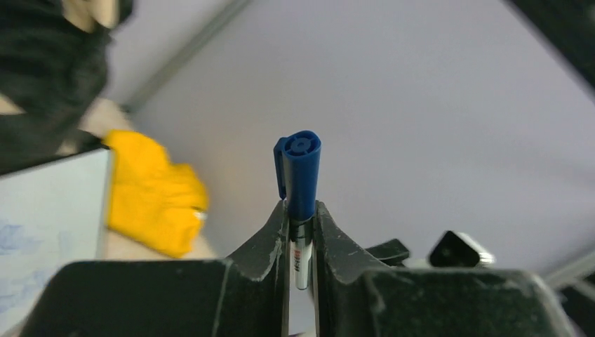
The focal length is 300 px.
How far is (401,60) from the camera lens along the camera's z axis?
0.743 metres

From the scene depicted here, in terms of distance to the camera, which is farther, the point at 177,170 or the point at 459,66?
the point at 177,170

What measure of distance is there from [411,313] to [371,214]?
0.770 m

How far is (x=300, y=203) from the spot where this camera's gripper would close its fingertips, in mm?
30

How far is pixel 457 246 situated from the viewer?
0.278 m

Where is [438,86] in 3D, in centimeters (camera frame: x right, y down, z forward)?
(32.7, -19.7, 72.6)

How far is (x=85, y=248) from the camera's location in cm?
43.3

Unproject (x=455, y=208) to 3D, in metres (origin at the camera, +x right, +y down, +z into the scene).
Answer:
(0.371, 0.098, 0.730)

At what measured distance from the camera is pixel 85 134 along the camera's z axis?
652 mm

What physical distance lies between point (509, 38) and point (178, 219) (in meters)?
0.863

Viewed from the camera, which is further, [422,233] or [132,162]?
[422,233]

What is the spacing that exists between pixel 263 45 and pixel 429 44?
427mm

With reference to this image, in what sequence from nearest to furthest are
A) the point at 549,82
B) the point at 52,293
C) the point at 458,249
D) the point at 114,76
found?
the point at 52,293 < the point at 458,249 < the point at 549,82 < the point at 114,76

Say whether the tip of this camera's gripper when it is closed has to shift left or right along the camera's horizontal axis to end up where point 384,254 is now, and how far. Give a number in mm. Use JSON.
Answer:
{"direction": "right", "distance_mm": 75}

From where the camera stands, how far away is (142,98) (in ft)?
2.976

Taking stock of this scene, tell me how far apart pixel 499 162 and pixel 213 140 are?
29.03 inches

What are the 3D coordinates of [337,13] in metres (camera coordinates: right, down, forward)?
(0.089, -0.398, 0.776)

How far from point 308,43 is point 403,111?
30.4 cm

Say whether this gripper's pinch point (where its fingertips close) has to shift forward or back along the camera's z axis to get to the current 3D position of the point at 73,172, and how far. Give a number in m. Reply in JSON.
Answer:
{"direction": "forward", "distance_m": 0.216}

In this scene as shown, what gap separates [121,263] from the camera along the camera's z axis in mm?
35

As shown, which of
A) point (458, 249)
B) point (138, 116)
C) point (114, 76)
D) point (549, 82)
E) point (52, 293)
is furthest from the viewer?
point (138, 116)

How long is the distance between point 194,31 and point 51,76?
0.548 m

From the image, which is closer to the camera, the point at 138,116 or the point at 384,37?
the point at 384,37

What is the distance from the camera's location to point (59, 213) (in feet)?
1.191

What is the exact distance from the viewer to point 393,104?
2.469ft

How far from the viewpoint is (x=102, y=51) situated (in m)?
0.386

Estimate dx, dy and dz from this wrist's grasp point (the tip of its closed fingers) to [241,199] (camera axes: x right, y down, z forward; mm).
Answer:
(-171, 67, 706)
